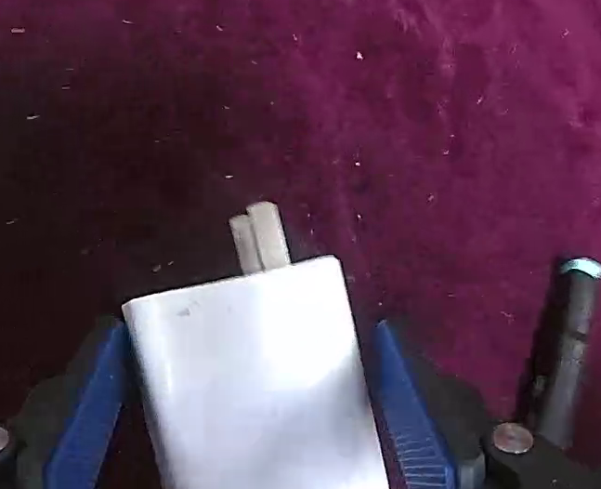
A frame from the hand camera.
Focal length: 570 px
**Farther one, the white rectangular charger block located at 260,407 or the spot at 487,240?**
The spot at 487,240

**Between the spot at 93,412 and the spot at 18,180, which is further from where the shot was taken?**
The spot at 18,180

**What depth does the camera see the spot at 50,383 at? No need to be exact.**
About 90mm

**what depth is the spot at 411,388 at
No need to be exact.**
About 96mm

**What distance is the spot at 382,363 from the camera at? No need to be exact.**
About 112mm

